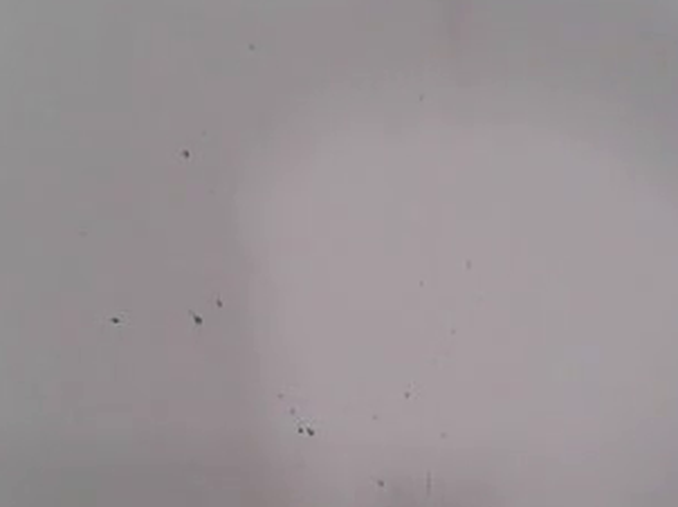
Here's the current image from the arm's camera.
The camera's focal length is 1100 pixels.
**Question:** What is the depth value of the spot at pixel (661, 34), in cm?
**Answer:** about 73.0 cm

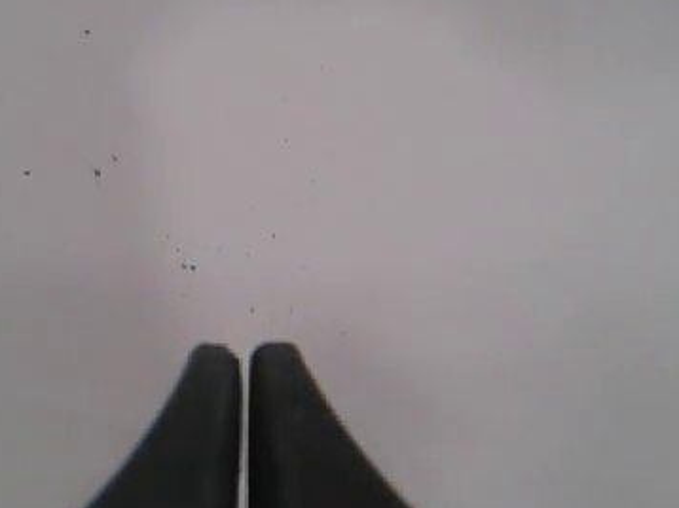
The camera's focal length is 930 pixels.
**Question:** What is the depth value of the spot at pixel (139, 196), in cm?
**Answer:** about 89.7 cm

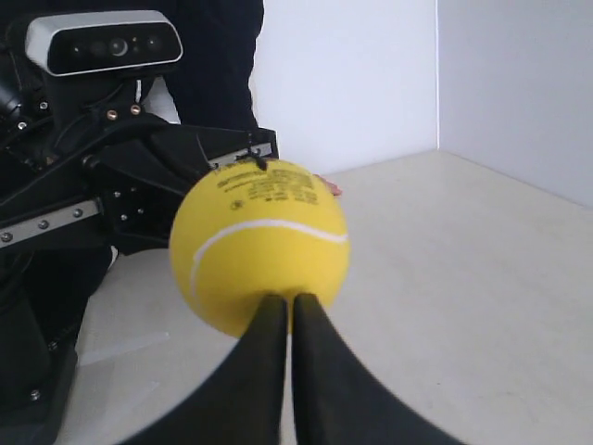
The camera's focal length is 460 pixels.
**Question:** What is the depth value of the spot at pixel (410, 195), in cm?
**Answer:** about 81.1 cm

